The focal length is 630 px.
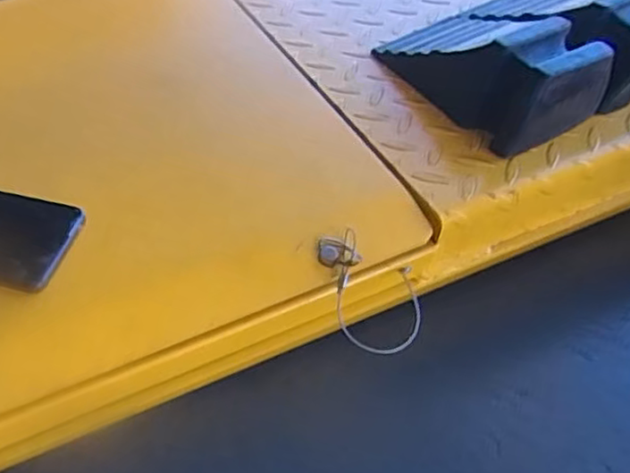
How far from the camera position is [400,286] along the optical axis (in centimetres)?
47.6

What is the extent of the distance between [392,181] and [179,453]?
288mm

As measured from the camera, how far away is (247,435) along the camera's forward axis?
1.781 feet

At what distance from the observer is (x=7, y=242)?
0.410m

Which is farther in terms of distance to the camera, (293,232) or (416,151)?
(416,151)

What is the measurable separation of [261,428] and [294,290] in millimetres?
186

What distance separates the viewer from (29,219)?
42.6 centimetres

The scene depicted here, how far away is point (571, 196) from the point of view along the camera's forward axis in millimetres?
511

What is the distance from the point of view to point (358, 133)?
0.518m

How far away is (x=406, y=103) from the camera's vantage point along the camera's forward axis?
538mm

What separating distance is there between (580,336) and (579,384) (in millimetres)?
52

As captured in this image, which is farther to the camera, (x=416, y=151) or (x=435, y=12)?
(x=435, y=12)

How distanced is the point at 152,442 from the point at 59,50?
15.01 inches

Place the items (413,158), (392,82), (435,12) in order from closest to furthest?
(413,158)
(392,82)
(435,12)

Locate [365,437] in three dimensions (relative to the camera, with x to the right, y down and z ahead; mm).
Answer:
(43, 176, 552)

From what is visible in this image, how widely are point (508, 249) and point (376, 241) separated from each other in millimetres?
128

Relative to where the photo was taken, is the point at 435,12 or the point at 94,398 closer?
the point at 94,398

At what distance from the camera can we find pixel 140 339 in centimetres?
40.0

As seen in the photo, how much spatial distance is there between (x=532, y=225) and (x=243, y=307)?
240 millimetres

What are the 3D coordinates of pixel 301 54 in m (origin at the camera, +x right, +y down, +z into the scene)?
(-0.014, -0.166, 0.587)

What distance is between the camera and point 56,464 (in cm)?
46.9

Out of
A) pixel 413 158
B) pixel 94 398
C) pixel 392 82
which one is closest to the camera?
pixel 94 398

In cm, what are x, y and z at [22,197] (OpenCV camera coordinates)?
(-21.6, -3.0, 44.1)
